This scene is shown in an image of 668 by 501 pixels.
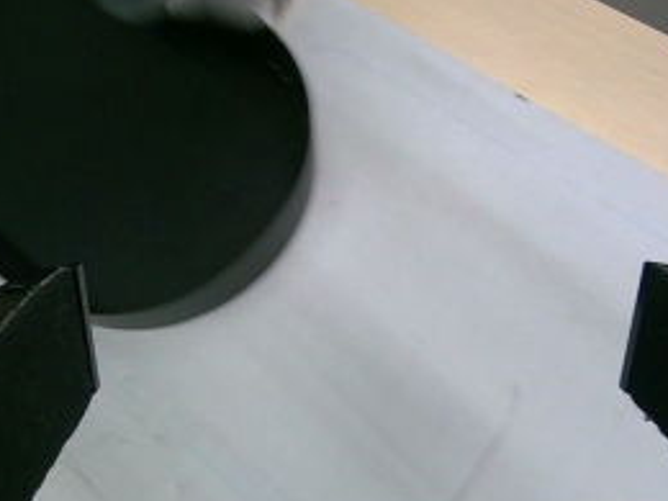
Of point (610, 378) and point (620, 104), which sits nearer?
point (610, 378)

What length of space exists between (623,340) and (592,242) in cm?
4.0

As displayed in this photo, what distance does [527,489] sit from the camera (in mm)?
199

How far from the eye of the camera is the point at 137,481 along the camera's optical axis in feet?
0.674

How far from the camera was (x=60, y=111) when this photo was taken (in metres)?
0.264

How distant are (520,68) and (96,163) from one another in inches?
8.21

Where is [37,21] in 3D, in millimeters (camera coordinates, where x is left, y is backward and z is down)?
(156, -284, -120)

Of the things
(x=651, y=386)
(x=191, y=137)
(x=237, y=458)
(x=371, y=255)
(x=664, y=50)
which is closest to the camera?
(x=651, y=386)

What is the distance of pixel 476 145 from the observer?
0.248 meters

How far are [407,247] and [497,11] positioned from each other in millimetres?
145

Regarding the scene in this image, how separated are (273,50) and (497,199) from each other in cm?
11.5

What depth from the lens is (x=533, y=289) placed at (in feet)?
0.736

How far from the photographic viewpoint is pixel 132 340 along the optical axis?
8.85 inches

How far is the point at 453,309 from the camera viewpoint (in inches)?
8.78

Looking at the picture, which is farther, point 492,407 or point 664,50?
point 664,50

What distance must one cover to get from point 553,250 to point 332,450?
0.118 m

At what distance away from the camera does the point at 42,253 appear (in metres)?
0.239

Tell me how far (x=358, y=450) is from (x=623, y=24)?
243 millimetres

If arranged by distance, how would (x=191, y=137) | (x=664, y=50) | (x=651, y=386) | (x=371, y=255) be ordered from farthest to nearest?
(x=664, y=50) > (x=191, y=137) > (x=371, y=255) > (x=651, y=386)

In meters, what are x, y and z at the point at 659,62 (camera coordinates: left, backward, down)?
(-0.155, -0.278, -0.089)

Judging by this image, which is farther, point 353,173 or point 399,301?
point 353,173

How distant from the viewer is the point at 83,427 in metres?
0.213

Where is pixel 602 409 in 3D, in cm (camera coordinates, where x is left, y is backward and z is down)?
(-9.7, -20.7, 5.8)
